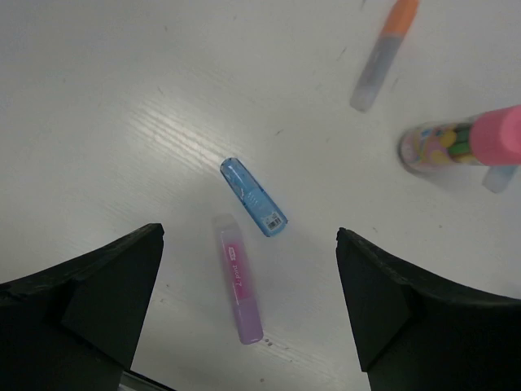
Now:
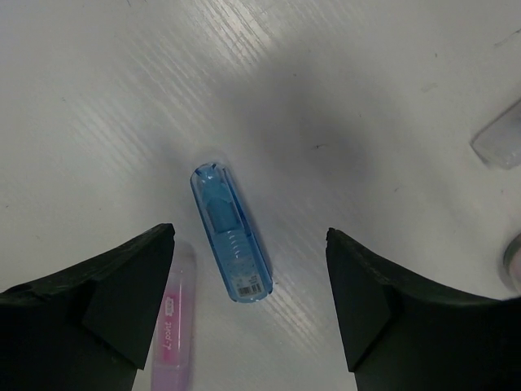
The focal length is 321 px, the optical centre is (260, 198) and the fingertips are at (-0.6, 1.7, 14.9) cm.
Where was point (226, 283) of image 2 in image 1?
[259, 225]
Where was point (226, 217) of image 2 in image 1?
[246, 183]
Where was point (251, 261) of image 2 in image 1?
[268, 204]
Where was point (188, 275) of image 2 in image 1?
[235, 228]
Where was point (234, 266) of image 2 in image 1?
[261, 211]
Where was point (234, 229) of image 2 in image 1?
[253, 188]
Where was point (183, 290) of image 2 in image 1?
[236, 239]
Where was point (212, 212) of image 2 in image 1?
[238, 183]
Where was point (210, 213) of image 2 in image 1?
[237, 184]
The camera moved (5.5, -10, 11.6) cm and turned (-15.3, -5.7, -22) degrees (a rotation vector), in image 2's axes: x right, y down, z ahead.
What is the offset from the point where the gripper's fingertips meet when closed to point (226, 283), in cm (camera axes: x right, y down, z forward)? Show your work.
In image 1: (259, 225)
Lens distortion: small
With the camera's turn undone = (259, 225) rotated by (15.3, 5.7, 22) degrees = (297, 144)
Shift in y = 144 − 283 = -139 px
Pixels from centre = 144 − 198 = -54 px
Depth = (focal length × move down − pixels from centre × move ahead) ÷ shift = (321 × (-10) − (-54) × 11.6) ÷ (-139) = (-3210 − (-626.4)) ÷ (-139) = -2583.6 ÷ (-139) = 18.6 cm
Right of the camera = (x − centre x) × depth ÷ focal length = (226 − 260) × 18.6 ÷ 321 = -2.0 cm
Down from the camera = (y − centre y) × depth ÷ focal length = (283 − 198) × 18.6 ÷ 321 = 4.9 cm
From the fingertips = (right, down, depth) − fingertips = (-2.0, 4.9, 18.6) − (-0.6, 1.7, 14.9) = (-1.4, 3.2, 3.7) cm
Between the fingers? no
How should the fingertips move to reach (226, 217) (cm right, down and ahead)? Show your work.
In image 1: (246, 183)
Lens distortion: small
With the camera's turn undone = (246, 183) rotated by (15.3, 5.7, 22) degrees = (301, 98)
Shift in y = 98 − 217 = -119 px
Pixels from centre = 98 − 198 = -100 px
Depth = (focal length × move down − pixels from centre × move ahead) ÷ shift = (321 × (-10) − (-100) × 11.6) ÷ (-119) = (-3210 − (-1160)) ÷ (-119) = -2050 ÷ (-119) = 17.2 cm
Right of the camera = (x − centre x) × depth ÷ focal length = (226 − 260) × 17.2 ÷ 321 = -1.8 cm
Down from the camera = (y − centre y) × depth ÷ focal length = (217 − 198) × 17.2 ÷ 321 = 1.0 cm
From the fingertips = (right, down, depth) − fingertips = (-1.8, 1.0, 17.2) − (-0.6, 1.7, 14.9) = (-1.2, -0.7, 2.3) cm
Between the fingers? no
